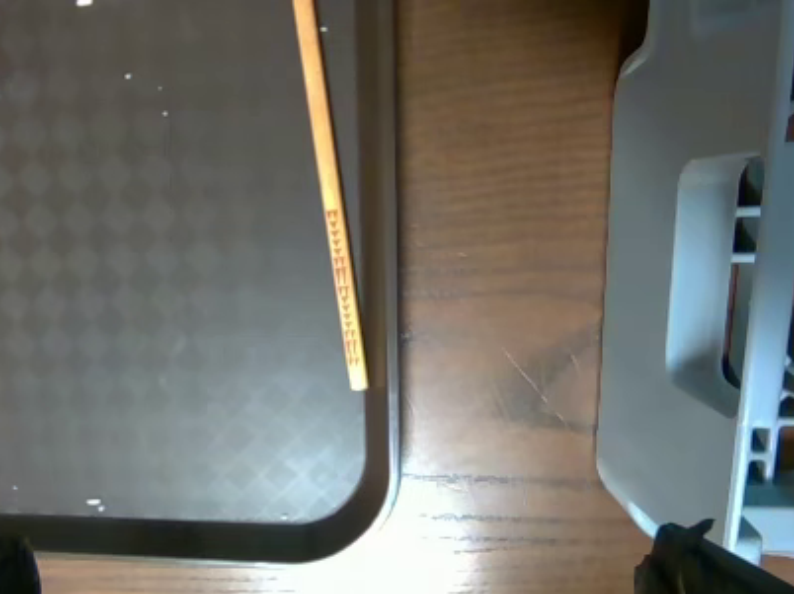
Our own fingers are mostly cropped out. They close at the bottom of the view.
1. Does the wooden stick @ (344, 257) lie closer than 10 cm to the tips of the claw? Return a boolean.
False
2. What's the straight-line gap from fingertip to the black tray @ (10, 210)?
0.240 m
